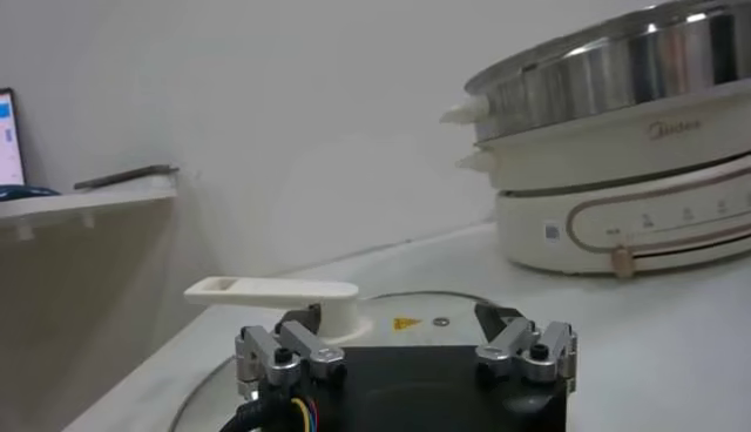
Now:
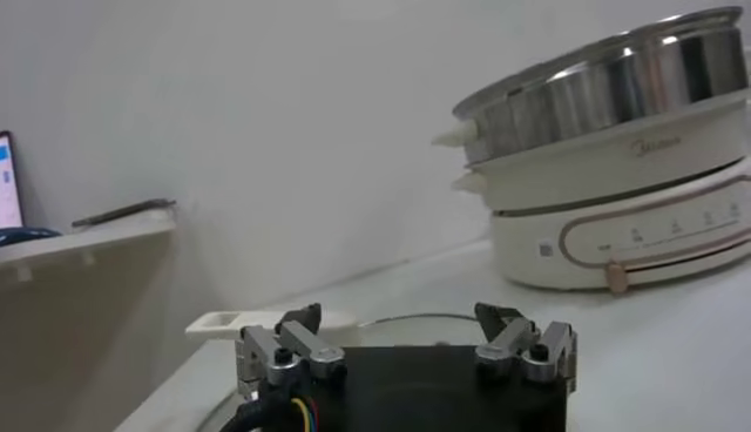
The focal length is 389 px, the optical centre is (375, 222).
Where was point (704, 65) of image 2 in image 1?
[734, 45]
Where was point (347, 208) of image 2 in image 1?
[352, 184]
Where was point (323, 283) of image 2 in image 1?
[324, 259]
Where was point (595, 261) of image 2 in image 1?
[602, 245]
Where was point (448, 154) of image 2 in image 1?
[457, 132]
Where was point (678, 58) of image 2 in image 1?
[706, 36]
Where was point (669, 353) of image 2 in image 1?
[672, 339]
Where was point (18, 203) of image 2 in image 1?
[20, 162]
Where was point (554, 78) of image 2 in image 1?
[572, 53]
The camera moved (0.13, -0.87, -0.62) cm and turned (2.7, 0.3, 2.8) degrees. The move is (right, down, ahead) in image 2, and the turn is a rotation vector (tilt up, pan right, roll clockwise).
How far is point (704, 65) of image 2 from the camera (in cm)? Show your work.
Same point in image 1: (734, 45)
Lens distortion: small
Without the rotation = (734, 45) rotated by (-2.7, -0.3, -2.8) degrees = (714, 51)
Shift in y = 51 - 65 = -14 px
Pixels from centre = 51 - 222 = -171 px
Depth = (focal length · move down - pixels from centre · move ahead) / shift = (389 · (-0.87) - (-171) · (-0.62)) / (-14) = (-338.43 - 106.02) / (-14) = -444.45 / (-14) = 31.7 cm
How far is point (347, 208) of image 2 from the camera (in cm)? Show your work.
Same point in image 1: (352, 184)
Lens distortion: small
Without the rotation = (352, 184) rotated by (-2.7, -0.3, -2.8) degrees = (349, 204)
Shift in y = 204 - 208 = -4 px, too small to triangulate
Depth by eye ≈ 75.1 cm
